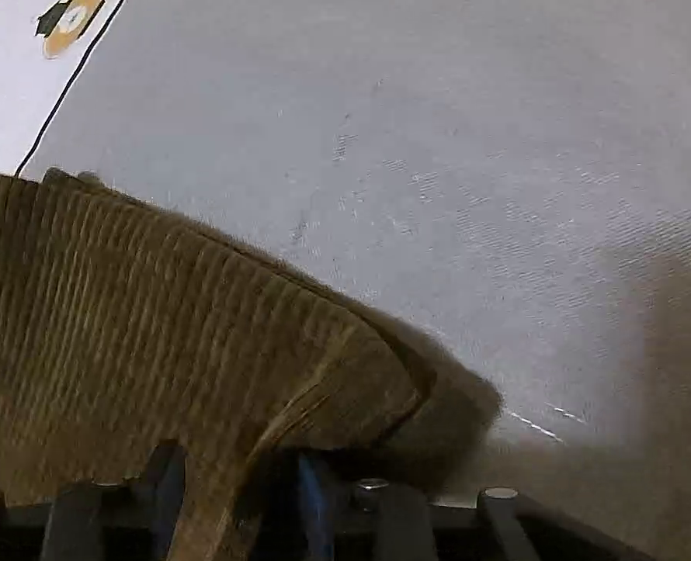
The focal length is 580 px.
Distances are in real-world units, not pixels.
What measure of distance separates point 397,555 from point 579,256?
12.1cm

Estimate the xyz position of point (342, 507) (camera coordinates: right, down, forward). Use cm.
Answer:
(0.0, 3.9, 9.6)

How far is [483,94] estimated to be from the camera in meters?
0.196

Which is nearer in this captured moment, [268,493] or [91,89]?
[268,493]

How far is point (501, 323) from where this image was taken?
17.1 cm

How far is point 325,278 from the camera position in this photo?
0.655 ft

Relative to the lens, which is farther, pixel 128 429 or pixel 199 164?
pixel 199 164

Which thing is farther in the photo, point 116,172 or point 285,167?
point 116,172

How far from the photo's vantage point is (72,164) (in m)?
0.282

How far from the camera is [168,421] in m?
0.163

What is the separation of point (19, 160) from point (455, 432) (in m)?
0.296

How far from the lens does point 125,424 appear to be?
0.552 feet

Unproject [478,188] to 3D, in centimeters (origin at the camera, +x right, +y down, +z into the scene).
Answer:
(4.4, -3.0, 18.7)

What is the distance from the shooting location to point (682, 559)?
0.127m

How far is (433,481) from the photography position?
0.150 m

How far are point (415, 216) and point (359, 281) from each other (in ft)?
0.095

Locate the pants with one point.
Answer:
(107,320)

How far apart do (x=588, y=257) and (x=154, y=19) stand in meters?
0.258
